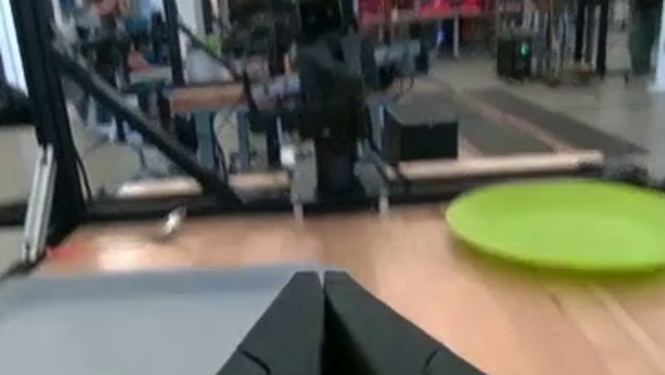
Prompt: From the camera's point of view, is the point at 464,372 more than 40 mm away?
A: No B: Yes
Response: B: Yes

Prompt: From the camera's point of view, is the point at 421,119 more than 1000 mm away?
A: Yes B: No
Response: A: Yes

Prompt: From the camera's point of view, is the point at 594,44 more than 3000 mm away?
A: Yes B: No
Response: A: Yes

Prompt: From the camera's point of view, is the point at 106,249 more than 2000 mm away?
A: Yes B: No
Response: B: No

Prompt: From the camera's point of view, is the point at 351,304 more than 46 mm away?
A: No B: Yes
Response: B: Yes

